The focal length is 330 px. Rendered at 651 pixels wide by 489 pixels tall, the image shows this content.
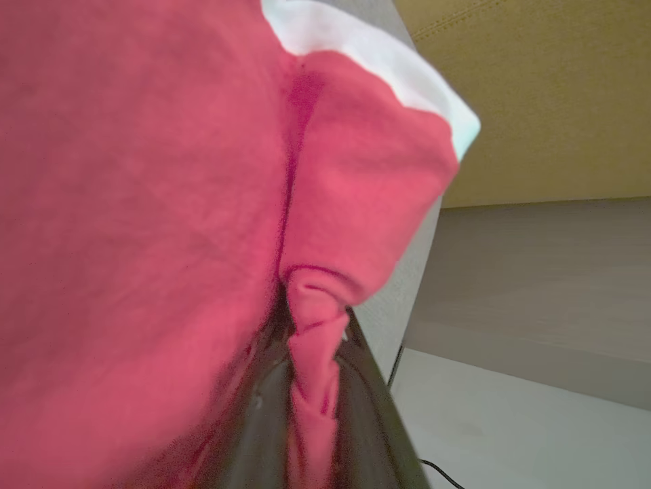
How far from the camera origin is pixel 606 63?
282 millimetres

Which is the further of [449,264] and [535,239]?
[449,264]

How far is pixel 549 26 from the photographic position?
285 mm

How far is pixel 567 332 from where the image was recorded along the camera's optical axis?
39.8 centimetres

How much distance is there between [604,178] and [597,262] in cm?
10.4

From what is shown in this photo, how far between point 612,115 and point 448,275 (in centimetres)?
28.3

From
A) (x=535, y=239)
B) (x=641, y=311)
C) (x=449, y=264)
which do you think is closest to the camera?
(x=641, y=311)

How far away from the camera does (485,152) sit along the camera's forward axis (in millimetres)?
406

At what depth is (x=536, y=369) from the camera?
47.0 cm

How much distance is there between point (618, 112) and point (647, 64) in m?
0.05

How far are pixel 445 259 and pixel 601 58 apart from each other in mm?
321

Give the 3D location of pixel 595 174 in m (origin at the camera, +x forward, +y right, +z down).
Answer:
(0.378, 0.294, -0.076)

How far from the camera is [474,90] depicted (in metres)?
0.35

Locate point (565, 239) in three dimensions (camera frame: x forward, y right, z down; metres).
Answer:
(0.450, 0.315, -0.006)

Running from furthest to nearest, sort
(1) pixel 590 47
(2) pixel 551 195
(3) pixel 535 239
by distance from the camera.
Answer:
(3) pixel 535 239 > (2) pixel 551 195 > (1) pixel 590 47

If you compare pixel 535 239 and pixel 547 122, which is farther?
pixel 535 239

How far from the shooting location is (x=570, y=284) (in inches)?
16.60

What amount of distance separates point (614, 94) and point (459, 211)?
28.5cm

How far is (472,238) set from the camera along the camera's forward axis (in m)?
0.54

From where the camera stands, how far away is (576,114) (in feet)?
1.07

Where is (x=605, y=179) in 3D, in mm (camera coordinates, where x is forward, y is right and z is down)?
(380, 307, -71)

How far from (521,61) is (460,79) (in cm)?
5.4

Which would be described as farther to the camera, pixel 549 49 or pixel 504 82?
pixel 504 82
